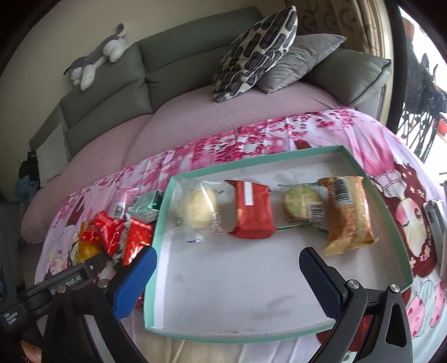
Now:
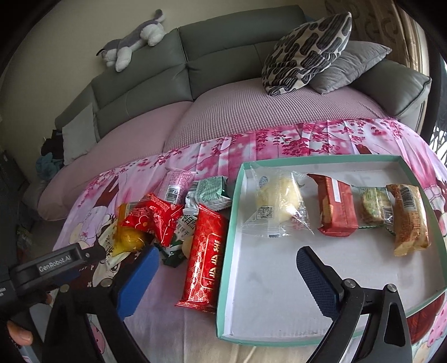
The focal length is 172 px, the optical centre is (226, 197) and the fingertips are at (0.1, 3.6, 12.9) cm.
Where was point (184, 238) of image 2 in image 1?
[125, 247]
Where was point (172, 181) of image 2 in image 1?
[118, 199]
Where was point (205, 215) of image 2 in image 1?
[136, 227]
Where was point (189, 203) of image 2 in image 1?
[129, 217]
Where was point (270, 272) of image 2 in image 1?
[191, 274]
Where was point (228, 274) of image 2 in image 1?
[155, 276]
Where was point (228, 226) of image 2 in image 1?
[154, 235]
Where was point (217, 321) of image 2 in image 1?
[144, 315]
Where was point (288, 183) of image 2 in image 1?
[198, 193]
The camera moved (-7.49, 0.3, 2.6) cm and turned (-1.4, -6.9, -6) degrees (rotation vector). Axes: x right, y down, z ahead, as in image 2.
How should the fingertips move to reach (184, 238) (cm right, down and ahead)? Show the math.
Same point in image 1: (125, 247)
Lens distortion: too large to triangulate
Depth by eye ≈ 20.2 cm
Right of the camera ≈ -5.1 cm
Down from the camera ≈ 5.0 cm
Offset = (right, down, depth) - fingertips = (-5.1, 5.0, 20.2) - (0.1, 3.6, 12.9) = (-5.2, 1.4, 7.3) cm
Is that point where the fingertips would close? no
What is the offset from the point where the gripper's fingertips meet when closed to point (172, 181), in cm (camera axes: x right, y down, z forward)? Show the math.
Same point in image 1: (118, 199)
Lens distortion: too large to triangulate
Depth by eye ≈ 26.5 cm
Right of the camera ≈ -8.6 cm
Down from the camera ≈ -2.5 cm
Offset = (right, down, depth) - fingertips = (-8.6, -2.5, 26.5) - (0.1, 3.6, 12.9) = (-8.7, -6.1, 13.6) cm
Is that point where the fingertips would close? no
